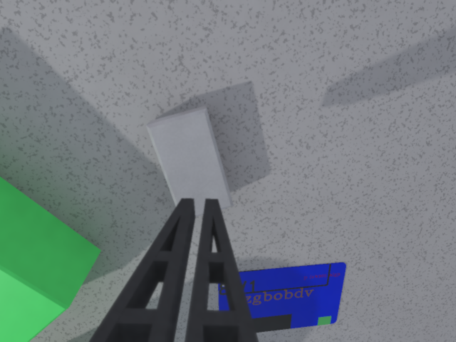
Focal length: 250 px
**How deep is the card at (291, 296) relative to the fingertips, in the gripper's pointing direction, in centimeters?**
3.2 centimeters

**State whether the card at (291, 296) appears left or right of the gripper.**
Right

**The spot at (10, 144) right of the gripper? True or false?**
False

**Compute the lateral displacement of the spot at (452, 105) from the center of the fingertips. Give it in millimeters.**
134 millimeters right

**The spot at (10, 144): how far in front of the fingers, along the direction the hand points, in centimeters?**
3.9 centimeters

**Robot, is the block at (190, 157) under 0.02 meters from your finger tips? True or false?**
False

